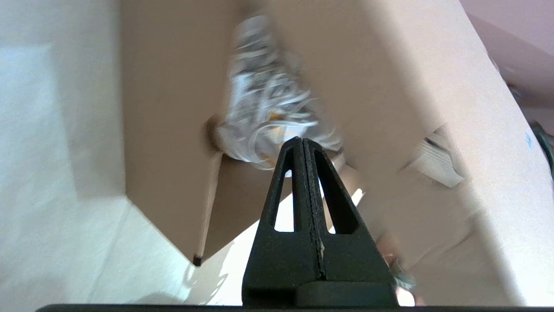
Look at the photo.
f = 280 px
What is the distance between the camera and the spot at pixel 85,190? Reply in plain English. Measured from the camera, the spot at pixel 85,190 is 10.5 inches away.
whether the spot at pixel 70,122 is farther from the viewer than the spot at pixel 21,64 yes
Who is nearer to the camera, the spot at pixel 12,232 or the spot at pixel 16,72? Reply in plain English. In the comparison between the spot at pixel 12,232 and the spot at pixel 16,72, the closer to the camera is the spot at pixel 16,72.
